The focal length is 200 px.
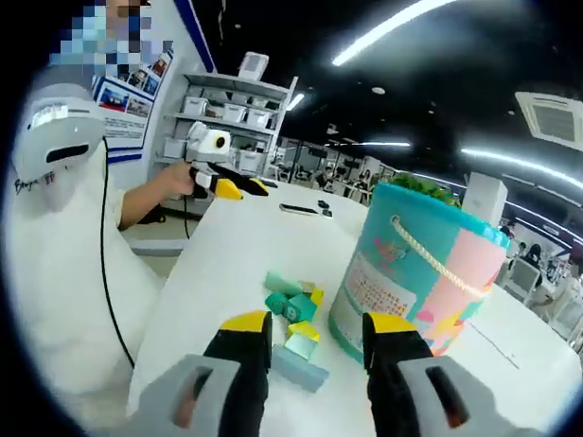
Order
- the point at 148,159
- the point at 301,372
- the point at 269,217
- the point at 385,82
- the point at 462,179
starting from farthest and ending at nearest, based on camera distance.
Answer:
1. the point at 462,179
2. the point at 385,82
3. the point at 148,159
4. the point at 269,217
5. the point at 301,372

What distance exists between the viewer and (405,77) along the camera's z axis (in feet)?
6.412

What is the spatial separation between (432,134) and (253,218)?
454.3cm

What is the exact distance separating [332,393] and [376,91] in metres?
3.812

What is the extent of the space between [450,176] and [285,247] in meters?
6.251

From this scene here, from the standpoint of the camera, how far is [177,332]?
0.167m

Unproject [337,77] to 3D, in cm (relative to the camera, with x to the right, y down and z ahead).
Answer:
(74.4, -253.1, 280.5)

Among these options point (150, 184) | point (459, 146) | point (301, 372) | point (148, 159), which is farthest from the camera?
point (459, 146)

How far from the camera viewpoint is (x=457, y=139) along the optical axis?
276.3 cm

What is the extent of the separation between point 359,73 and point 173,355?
3.574 m

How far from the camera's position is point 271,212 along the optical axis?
0.726 meters

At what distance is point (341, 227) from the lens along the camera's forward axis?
77.4cm

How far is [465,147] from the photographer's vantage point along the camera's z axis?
282.7 cm

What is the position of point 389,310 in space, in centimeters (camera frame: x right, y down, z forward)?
(9.5, 9.1, 16.3)

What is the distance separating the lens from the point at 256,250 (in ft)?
1.360

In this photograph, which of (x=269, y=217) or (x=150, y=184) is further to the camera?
(x=269, y=217)

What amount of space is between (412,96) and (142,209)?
364.5cm

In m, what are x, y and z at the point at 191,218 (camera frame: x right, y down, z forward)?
(-1.319, -0.014, 2.381)

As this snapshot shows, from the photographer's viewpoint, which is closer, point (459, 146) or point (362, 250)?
point (362, 250)

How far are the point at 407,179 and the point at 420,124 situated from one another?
3879mm

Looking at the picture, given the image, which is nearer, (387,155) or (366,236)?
(366,236)

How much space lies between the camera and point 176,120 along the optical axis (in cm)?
218.0

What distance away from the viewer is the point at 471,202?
378.3cm
